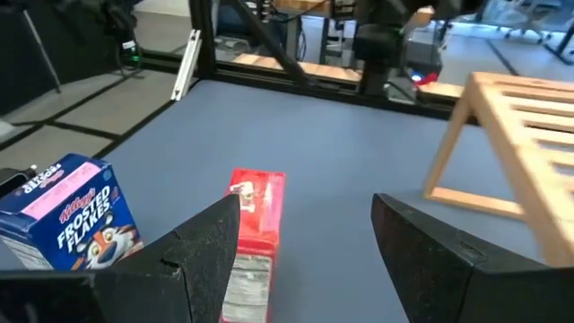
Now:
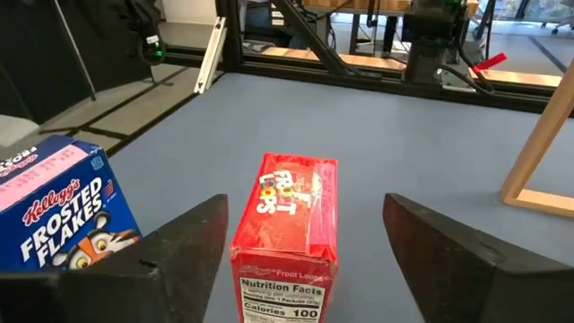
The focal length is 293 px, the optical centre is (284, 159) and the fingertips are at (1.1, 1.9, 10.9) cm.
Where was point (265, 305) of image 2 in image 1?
[235, 271]
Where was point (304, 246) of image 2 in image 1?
[258, 232]
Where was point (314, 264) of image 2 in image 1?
[264, 243]
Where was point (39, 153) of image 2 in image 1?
[64, 169]
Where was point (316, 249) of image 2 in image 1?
[266, 234]
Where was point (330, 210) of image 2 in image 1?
[276, 208]
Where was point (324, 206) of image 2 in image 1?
[272, 206]
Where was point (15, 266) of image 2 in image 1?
[53, 251]
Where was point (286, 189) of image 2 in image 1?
[248, 195]
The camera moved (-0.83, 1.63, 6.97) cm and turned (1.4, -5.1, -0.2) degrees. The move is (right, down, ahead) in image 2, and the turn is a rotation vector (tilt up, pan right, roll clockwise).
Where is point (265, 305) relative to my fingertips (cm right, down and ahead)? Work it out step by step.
Same point in image 1: (235, 271)
Lens distortion: small
Without the rotation = (235, 271) rotated by (-1.4, 5.1, 0.2) degrees = (261, 278)
Disparity in y = 278 − 305 = -27 px
Pixels from centre = 278 − 159 = 119 px
Depth = (focal length × move down − pixels from centre × move ahead) / disparity = (293 × 1.63 − 119 × 6.97) / (-27) = (477.59 − 829.43) / (-27) = -351.84 / (-27) = 13.0 cm
Right of the camera = (x − centre x) × depth / focal length = (265 − 284) × 13.0 / 293 = -0.8 cm
Down from the camera = (y − centre y) × depth / focal length = (305 − 159) × 13.0 / 293 = 6.5 cm
From the fingertips = (right, down, depth) − fingertips = (-0.8, 6.5, 13.0) − (1.1, 1.9, 10.9) = (-1.9, 4.6, 2.1) cm
Is that point where the fingertips would close? no
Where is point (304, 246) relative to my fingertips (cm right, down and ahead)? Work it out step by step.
Same point in image 1: (258, 232)
Lens distortion: small
Without the rotation = (258, 232) rotated by (-1.4, 5.1, 0.2) degrees = (284, 239)
Disparity in x = 284 − 304 = -20 px
Pixels from centre = 284 − 284 = 0 px
Depth = (focal length × move right − pixels from centre × move ahead) / disparity = (293 × (-0.83) − 0 × 6.97) / (-20) = (-243.19 − 0) / (-20) = -243.19 / (-20) = 12.2 cm
Right of the camera = (x − centre x) × depth / focal length = (304 − 284) × 12.2 / 293 = 0.8 cm
Down from the camera = (y − centre y) × depth / focal length = (246 − 159) × 12.2 / 293 = 3.6 cm
From the fingertips = (right, down, depth) − fingertips = (0.8, 3.6, 12.2) − (1.1, 1.9, 10.9) = (-0.3, 1.7, 1.3) cm
Is that point where the fingertips would close? no
